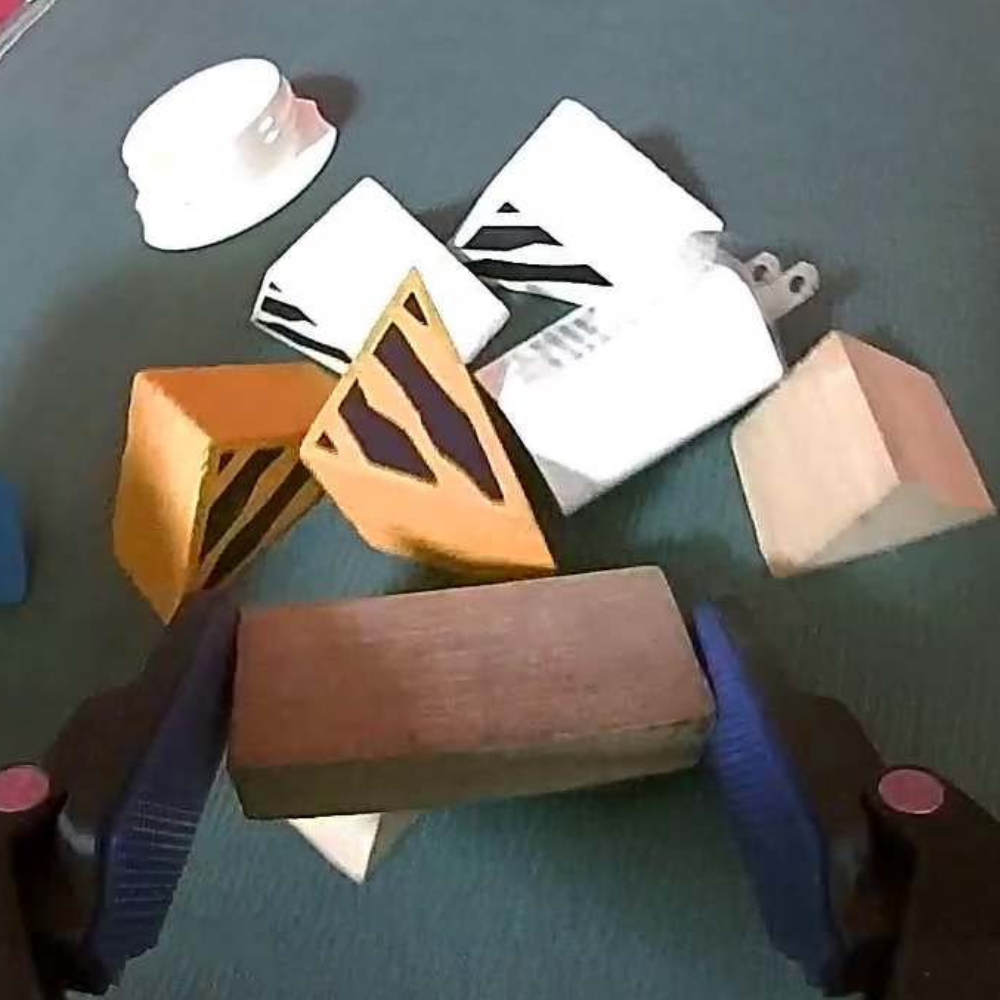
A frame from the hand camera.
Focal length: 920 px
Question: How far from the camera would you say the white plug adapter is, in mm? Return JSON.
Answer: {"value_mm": 141}

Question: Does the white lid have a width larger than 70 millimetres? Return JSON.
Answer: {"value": false}

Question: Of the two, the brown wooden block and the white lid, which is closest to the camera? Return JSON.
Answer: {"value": "brown wooden block"}

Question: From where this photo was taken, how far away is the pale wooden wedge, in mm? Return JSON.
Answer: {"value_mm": 123}

